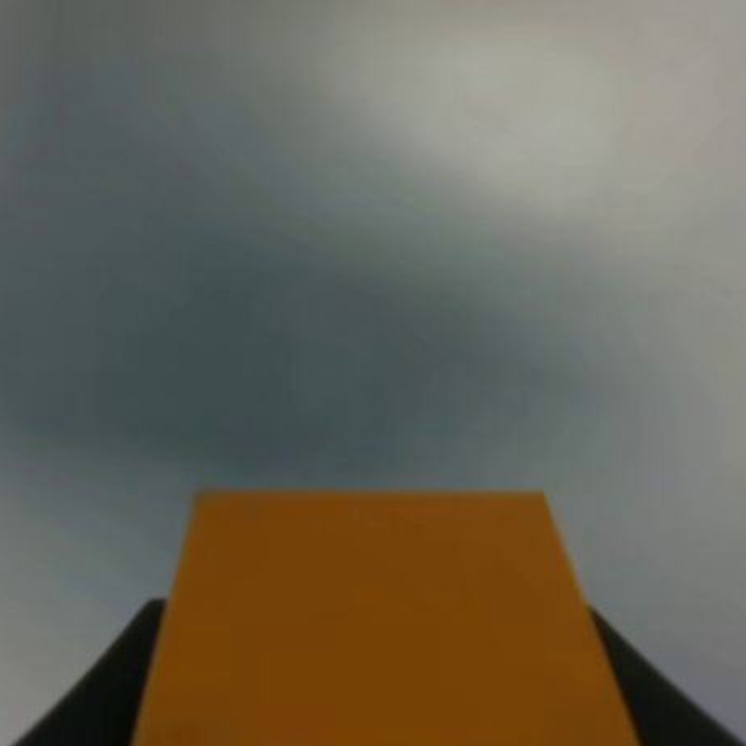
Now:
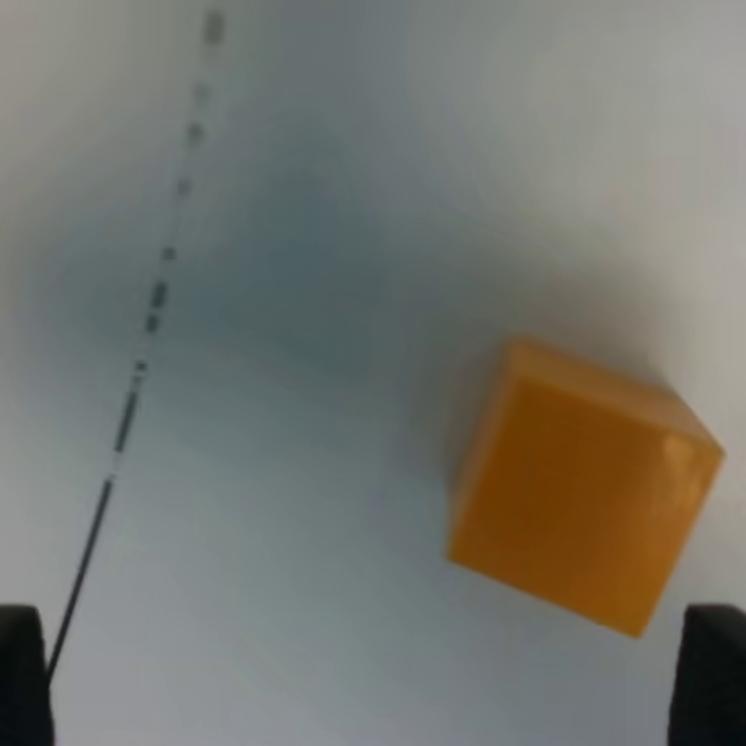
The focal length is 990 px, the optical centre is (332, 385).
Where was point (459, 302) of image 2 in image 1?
out of view
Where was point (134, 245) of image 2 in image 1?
out of view
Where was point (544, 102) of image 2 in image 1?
out of view
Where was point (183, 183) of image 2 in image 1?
out of view
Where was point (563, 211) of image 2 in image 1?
out of view
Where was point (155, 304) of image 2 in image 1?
out of view
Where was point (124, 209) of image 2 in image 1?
out of view
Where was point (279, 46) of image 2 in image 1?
out of view
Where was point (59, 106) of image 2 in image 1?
out of view
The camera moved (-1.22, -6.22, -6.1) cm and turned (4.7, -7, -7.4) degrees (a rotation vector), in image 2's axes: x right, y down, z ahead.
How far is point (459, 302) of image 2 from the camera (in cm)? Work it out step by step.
In image 1: out of view, so can't triangulate
Estimated depth ≈ 21.6 cm
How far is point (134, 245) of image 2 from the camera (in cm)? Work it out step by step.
In image 1: out of view, so can't triangulate
Estimated depth ≈ 22.6 cm
